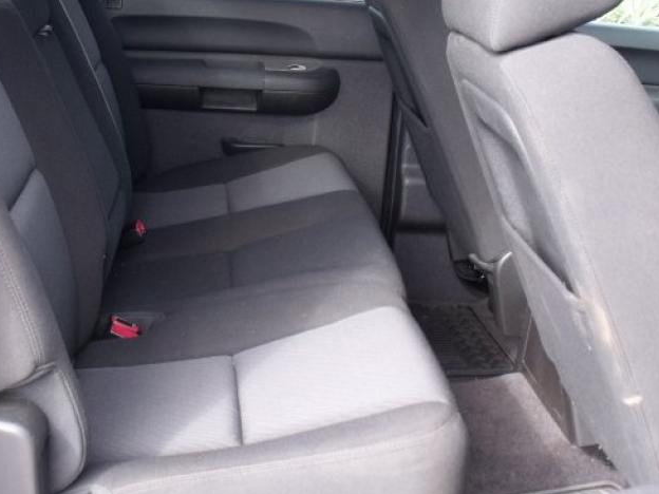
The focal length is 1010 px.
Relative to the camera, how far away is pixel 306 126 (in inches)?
114

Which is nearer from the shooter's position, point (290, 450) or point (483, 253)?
point (290, 450)

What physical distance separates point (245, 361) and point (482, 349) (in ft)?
2.98

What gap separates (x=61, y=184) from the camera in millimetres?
1690

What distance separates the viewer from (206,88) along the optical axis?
2874mm

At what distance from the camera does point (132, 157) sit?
8.61 ft

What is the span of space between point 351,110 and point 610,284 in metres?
1.88

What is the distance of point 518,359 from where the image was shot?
2189 millimetres

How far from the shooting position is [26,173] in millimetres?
1526

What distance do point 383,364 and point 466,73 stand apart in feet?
1.43

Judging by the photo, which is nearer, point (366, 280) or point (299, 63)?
point (366, 280)

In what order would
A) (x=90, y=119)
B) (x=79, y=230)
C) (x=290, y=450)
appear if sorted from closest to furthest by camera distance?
(x=290, y=450) < (x=79, y=230) < (x=90, y=119)

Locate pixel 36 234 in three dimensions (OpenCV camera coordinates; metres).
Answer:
(-0.42, -0.02, 1.44)

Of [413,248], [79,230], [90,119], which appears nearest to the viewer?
[79,230]

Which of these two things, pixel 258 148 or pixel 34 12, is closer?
pixel 34 12

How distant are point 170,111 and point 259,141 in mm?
272

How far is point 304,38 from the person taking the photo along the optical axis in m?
2.90

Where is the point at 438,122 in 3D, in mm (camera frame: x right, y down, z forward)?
(215, -244, 1994)

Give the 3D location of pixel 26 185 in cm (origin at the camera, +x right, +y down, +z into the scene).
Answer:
(-46, -9, 151)

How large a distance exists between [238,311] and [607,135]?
2.77 feet

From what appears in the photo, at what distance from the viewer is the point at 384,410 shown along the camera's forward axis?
135 centimetres

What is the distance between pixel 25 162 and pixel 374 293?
0.61 meters

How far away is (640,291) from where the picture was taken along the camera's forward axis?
3.53ft
